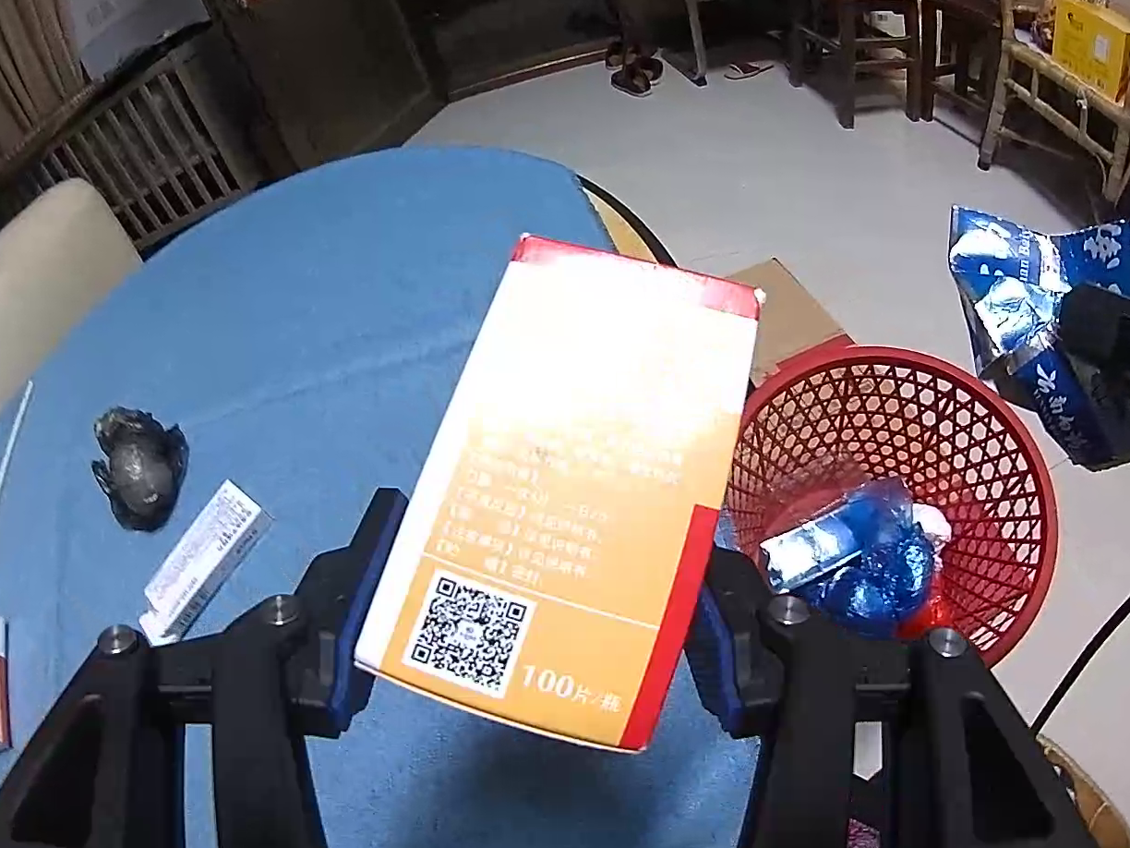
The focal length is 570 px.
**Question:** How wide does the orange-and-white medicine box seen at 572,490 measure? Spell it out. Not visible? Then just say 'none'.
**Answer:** two inches

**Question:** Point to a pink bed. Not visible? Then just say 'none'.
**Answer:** none

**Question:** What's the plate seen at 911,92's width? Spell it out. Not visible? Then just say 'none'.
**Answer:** none

